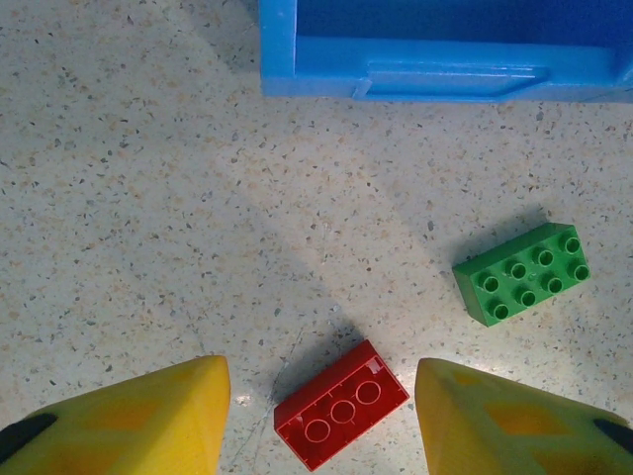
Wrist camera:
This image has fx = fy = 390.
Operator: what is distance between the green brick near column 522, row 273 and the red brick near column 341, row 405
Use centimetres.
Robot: 11 centimeters or so.
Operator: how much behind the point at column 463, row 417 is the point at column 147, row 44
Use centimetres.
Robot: The gap is 12 centimeters.
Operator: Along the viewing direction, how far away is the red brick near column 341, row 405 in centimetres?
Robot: 20 centimeters.
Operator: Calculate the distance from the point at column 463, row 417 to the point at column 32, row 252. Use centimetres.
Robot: Somewhere around 21 centimeters.
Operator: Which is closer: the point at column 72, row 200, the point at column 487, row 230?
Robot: The point at column 72, row 200 is in front.
